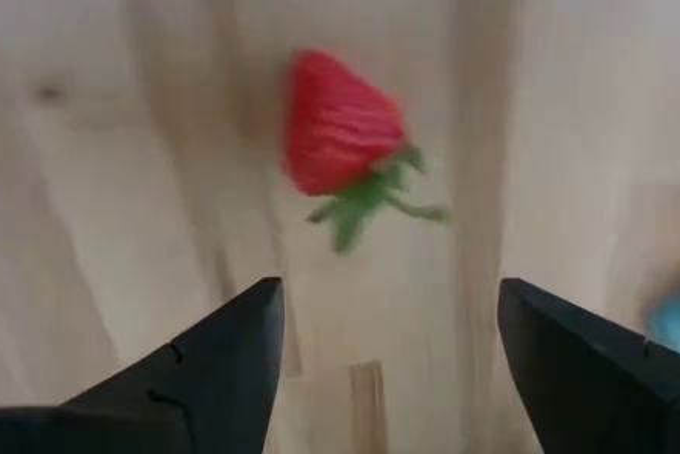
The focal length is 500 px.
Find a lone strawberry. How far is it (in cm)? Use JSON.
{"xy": [340, 134], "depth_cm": 12.5}
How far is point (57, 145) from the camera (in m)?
0.128
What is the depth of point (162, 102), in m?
0.127
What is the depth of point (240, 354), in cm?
7.4
